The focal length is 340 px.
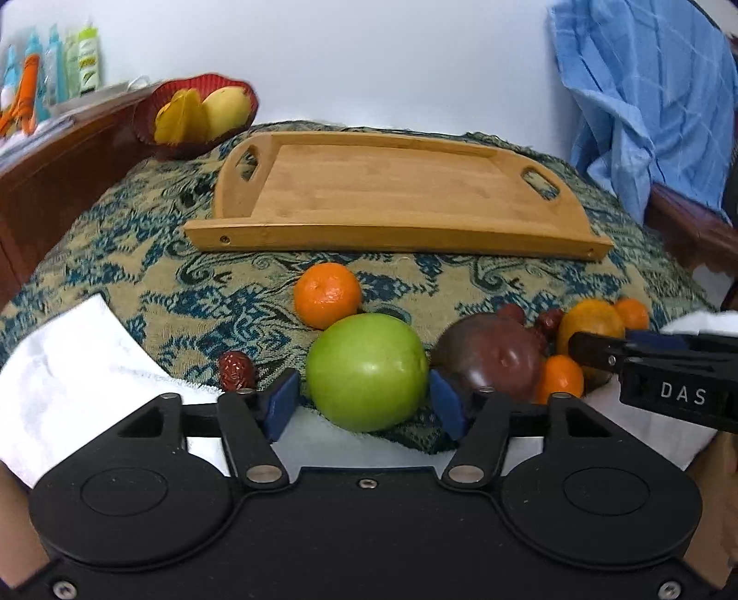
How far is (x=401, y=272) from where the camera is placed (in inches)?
10.01

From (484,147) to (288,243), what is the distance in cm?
35.7

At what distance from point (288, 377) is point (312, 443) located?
0.04 metres

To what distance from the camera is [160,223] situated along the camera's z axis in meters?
0.29

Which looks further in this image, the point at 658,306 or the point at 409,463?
the point at 658,306

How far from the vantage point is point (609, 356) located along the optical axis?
14.4 centimetres

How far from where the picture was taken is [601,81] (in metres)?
0.55

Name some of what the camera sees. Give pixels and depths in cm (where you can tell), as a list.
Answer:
- green apple [367,372]: 13.9 cm
- red bowl [203,115]: 41.1 cm
- dark purple fruit [489,357]: 15.8 cm
- empty bamboo tray [401,234]: 25.4 cm
- white towel [64,369]

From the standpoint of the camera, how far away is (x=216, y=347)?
0.627 ft

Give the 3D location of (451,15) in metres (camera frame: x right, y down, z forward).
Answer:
(0.182, -0.596, 0.552)

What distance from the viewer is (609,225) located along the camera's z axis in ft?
1.25

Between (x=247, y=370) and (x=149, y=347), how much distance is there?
0.08 meters

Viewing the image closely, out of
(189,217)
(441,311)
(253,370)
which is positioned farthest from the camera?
(189,217)

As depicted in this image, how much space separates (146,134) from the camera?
411mm

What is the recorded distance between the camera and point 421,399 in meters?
0.15

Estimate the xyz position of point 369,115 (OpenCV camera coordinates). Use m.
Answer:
(0.005, -0.391, 0.694)

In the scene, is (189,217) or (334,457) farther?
(189,217)

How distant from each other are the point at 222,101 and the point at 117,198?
209mm
